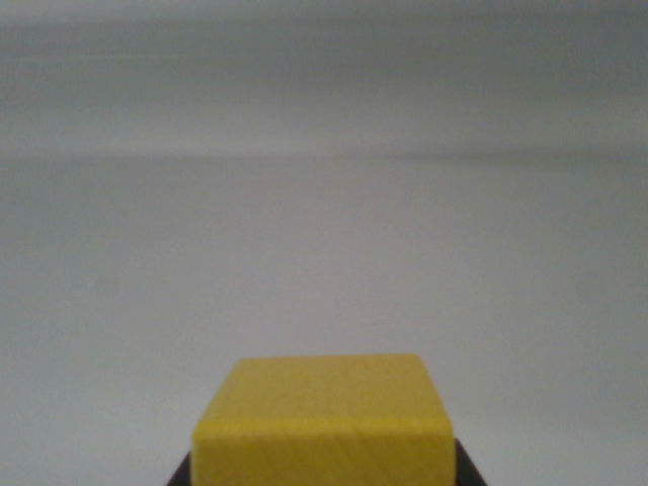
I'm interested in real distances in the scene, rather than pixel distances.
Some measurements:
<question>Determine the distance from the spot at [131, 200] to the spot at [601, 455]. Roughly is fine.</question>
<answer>About 10 inches, straight-line.</answer>
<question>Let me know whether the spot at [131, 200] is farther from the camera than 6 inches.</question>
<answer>Yes</answer>
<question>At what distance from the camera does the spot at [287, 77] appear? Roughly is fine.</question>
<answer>Roughly 12 inches.</answer>
